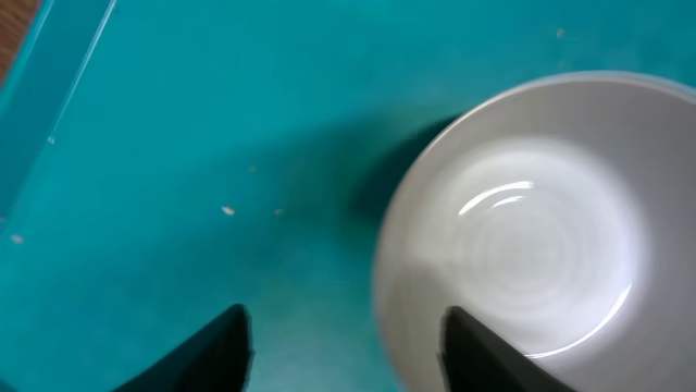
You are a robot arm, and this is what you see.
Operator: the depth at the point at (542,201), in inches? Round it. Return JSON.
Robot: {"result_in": 5}
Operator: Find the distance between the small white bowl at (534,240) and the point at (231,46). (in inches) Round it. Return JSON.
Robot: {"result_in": 6}
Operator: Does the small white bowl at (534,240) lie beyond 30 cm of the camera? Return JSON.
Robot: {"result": false}
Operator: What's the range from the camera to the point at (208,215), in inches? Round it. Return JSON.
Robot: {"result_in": 6}
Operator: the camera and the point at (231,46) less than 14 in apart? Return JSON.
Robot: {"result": true}
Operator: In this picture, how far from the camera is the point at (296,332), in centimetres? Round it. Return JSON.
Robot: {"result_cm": 16}
